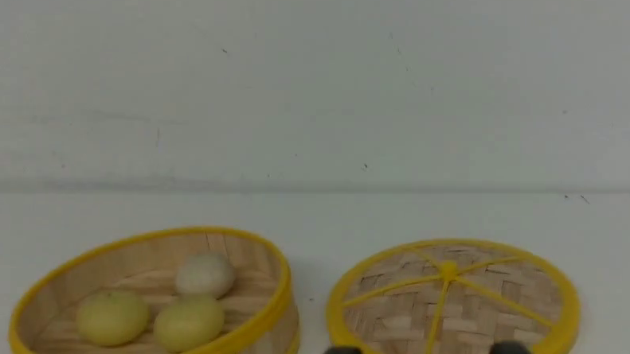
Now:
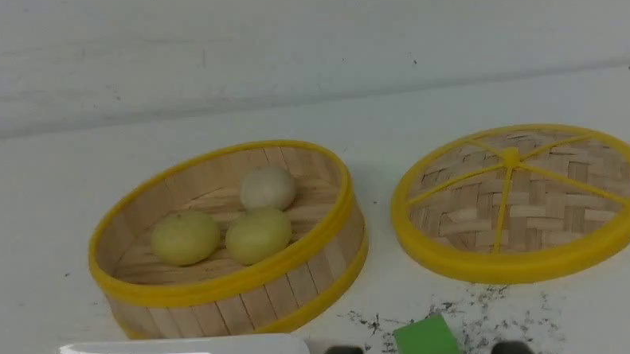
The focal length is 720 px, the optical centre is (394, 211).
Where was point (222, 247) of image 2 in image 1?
[149, 331]
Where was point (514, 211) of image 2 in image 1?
[447, 323]
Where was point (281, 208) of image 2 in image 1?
[216, 296]
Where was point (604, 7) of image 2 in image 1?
[546, 138]
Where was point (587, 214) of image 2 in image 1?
[516, 334]
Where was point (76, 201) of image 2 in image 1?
[2, 266]
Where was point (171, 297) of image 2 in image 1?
out of view
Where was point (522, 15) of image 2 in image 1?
[471, 136]
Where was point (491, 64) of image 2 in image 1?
[437, 177]
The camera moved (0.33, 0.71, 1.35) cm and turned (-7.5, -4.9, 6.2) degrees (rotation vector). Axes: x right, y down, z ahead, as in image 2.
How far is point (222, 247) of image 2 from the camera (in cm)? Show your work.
Match in image 1: (149, 331)
Lens distortion: small
With the camera's turn undone = (149, 331) rotated by (7.5, 4.9, -6.2) degrees = (228, 255)
Parallax in y = 255 - 247 = 8 px, too small to triangulate
Depth by eye ≈ 61.6 cm
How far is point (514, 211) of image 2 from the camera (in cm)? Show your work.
Match in image 1: (447, 323)
Lens distortion: small
With the camera's turn undone = (447, 323) rotated by (7.5, 4.9, -6.2) degrees = (515, 219)
Parallax in y = 219 - 211 = 8 px, too small to triangulate
Depth by eye ≈ 56.6 cm
